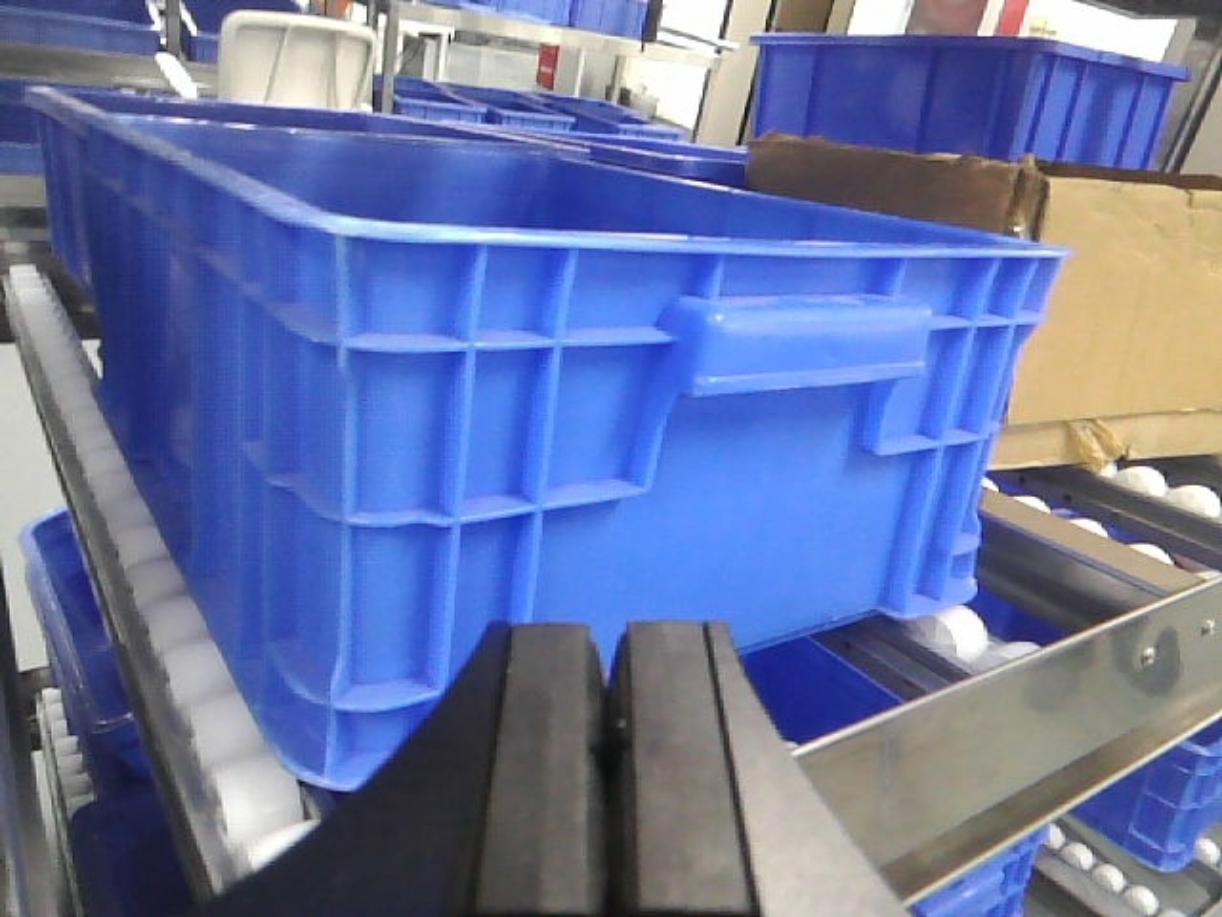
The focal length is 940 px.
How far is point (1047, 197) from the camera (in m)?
0.576
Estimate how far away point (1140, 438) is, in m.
0.701
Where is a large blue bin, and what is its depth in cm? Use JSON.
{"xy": [575, 365], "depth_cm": 27.3}
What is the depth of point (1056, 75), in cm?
101.6
